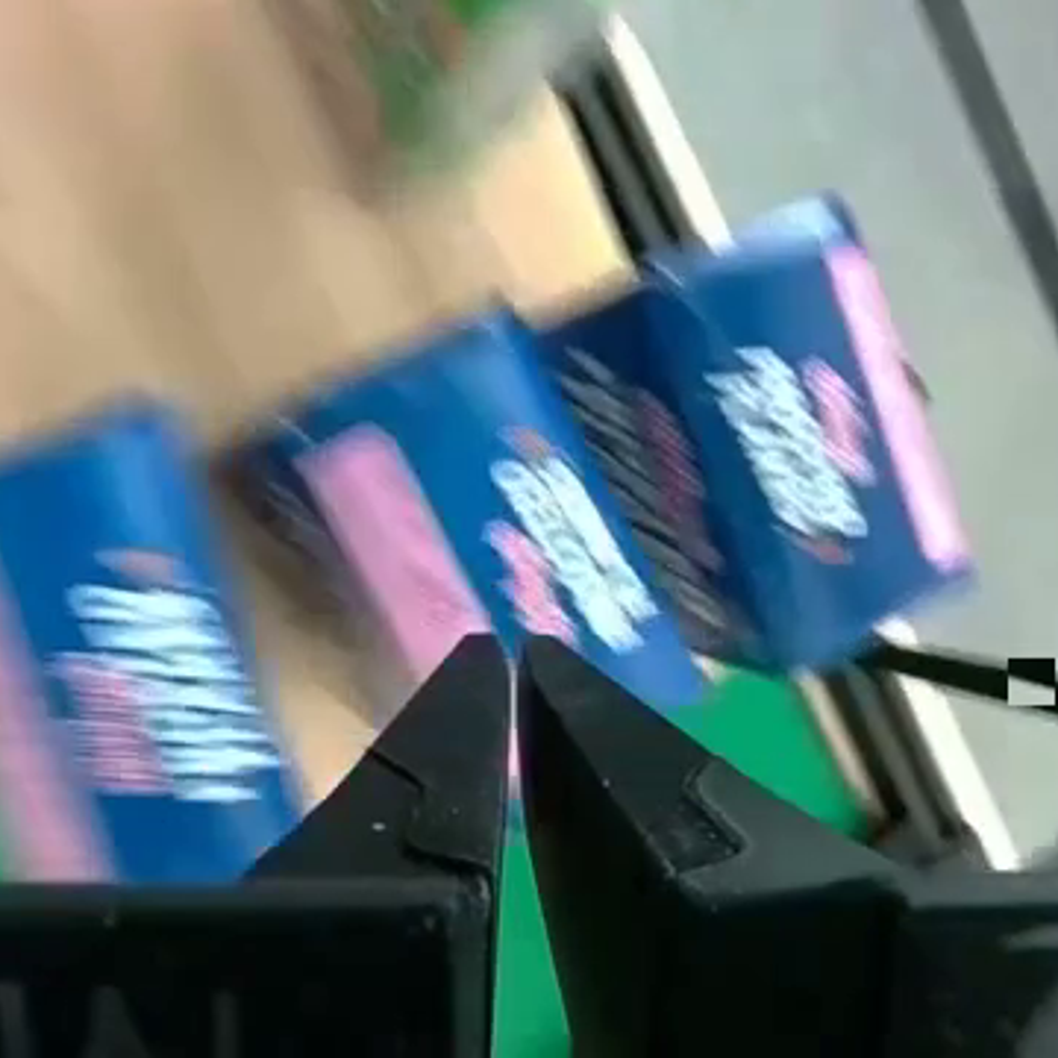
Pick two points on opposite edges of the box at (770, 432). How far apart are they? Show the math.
Actual span ≈ 7.0 cm
Endpoints: (681, 253), (871, 634)
Apparent span = √((871 − 681)² + (634 − 253)²) = 426 px
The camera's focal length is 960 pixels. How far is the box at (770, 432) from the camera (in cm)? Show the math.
Distance from the camera = focal length × actual span ÷ apparent span = 960 × 7.0 ÷ 426 = 15.8 cm
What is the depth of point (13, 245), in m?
0.23
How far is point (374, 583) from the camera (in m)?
0.13
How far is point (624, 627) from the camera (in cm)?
14.7
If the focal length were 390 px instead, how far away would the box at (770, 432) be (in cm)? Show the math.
Distance from the camera = focal length × actual span ÷ apparent span = 390 × 7.0 ÷ 426 = 6.4 cm
